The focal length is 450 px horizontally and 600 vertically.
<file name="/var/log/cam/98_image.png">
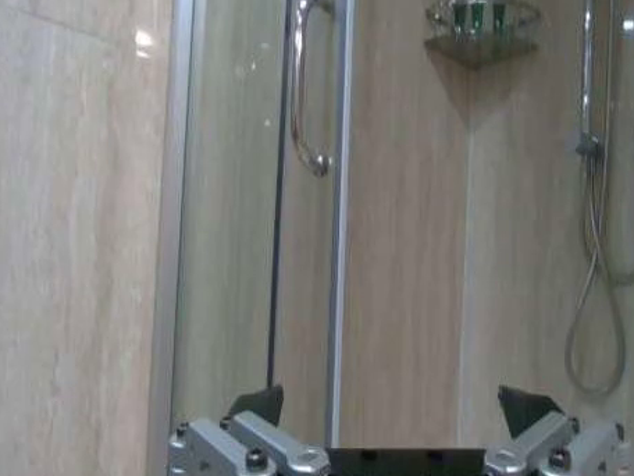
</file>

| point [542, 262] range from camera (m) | 1.092 |
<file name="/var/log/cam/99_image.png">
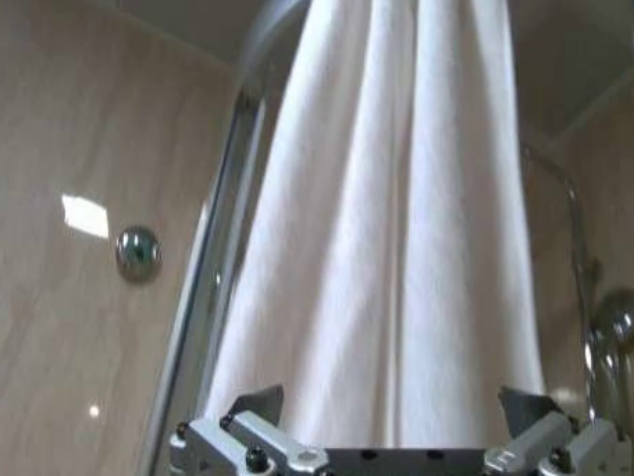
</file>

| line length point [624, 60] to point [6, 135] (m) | 1.348 |
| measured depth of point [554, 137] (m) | 1.131 |
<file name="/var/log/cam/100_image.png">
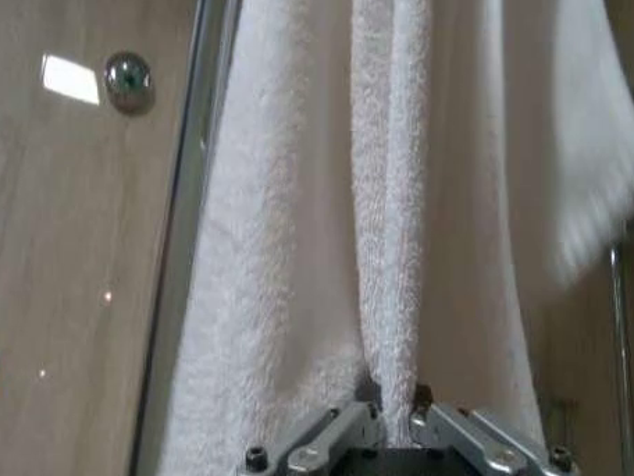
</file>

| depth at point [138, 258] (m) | 0.924 |
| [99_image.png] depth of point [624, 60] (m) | 0.945 |
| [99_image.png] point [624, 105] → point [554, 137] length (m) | 0.176 |
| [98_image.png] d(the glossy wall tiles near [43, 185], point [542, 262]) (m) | 1.051 |
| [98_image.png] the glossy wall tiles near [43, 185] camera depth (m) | 0.763 |
